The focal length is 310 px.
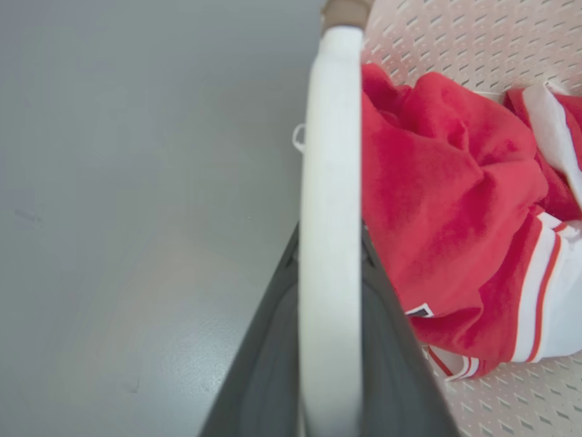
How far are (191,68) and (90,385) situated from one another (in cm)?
24.4

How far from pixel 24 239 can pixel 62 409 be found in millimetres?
124

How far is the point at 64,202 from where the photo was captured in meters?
0.234

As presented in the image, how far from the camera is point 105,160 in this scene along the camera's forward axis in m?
0.235

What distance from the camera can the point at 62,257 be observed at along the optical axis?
23.4 cm

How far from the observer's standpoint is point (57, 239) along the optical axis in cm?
23.3

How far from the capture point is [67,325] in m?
0.236

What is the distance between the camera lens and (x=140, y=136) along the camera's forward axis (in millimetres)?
235

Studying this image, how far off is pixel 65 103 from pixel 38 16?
0.071 metres

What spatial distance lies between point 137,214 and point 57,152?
0.234 feet

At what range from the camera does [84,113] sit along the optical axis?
23.4cm

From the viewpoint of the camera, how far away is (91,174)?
0.772 feet

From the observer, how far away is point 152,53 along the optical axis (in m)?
0.231

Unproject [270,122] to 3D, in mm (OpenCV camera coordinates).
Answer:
(-15, -72, 233)

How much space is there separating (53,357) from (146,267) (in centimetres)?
9.0

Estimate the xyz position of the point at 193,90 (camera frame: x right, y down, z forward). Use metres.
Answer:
(-0.072, -0.094, 0.231)

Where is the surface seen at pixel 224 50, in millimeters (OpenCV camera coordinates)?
(-49, -125, 229)
